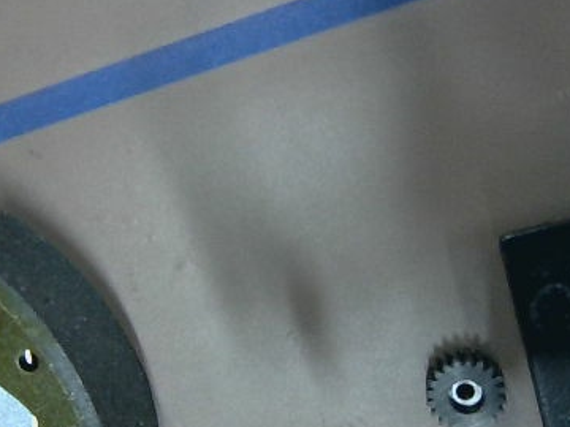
Guess how far pixel [217, 411] is from the lens. A rough figure will do.
Pixel [217, 411] sits about 215mm away.
What is the distance between the camera and pixel [409, 331]? A rough figure will do.
Estimated at 203mm.
Please estimate how far pixel [380, 51] lies from pixel [338, 62]. A rough figure will do.
approx 12mm
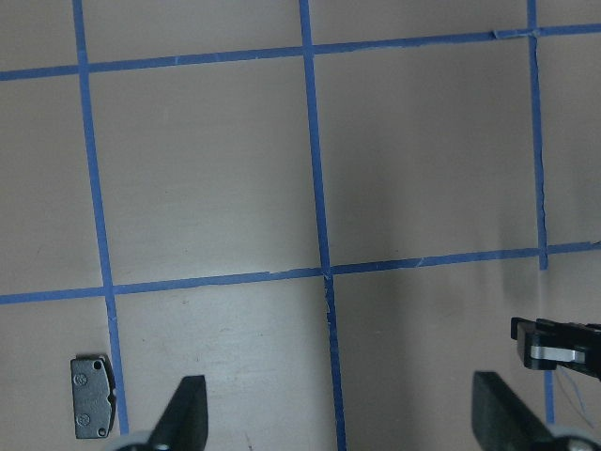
Guess how far pixel [49, 19] is from the lens. A rough figure will do.
Pixel [49, 19] sits about 459mm away.
What is the distance between the camera and pixel [289, 241]? A rough figure will do.
Estimated at 479mm.
Please estimate how far pixel [289, 241] lies from pixel [49, 19]. A rough figure will do.
approx 347mm
